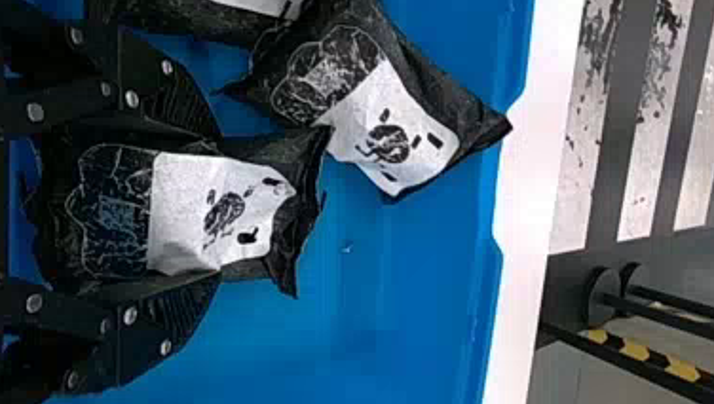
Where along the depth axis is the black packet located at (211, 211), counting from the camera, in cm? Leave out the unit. 17.4
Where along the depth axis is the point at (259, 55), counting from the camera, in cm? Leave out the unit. 19.4
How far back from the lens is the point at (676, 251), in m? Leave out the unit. 2.672
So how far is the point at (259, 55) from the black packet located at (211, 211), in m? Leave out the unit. 0.078
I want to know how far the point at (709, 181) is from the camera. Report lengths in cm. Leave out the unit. 279.1
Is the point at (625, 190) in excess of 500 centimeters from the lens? Nope.
